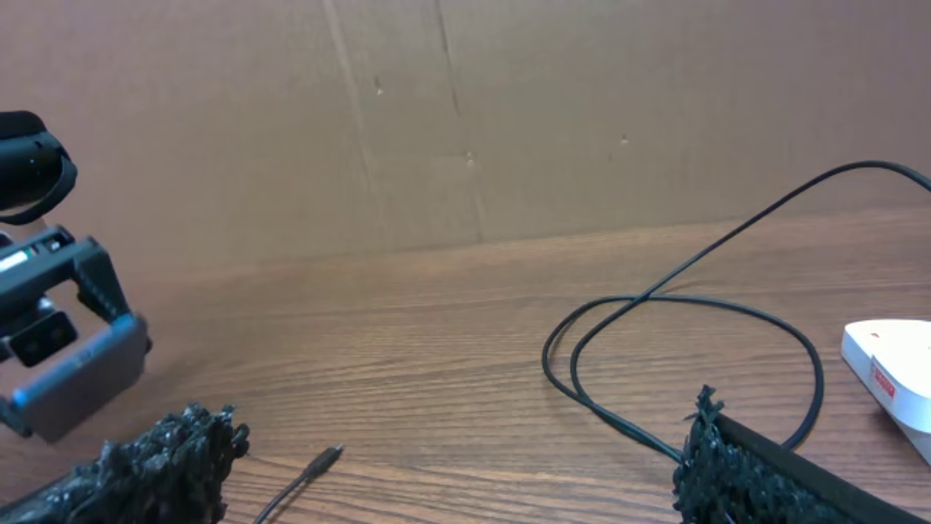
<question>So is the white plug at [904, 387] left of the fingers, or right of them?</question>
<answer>Right.</answer>
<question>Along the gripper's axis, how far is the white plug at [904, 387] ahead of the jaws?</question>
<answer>132 mm.</answer>
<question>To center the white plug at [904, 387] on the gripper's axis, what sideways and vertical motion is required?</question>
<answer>239 mm right, 97 mm down.</answer>
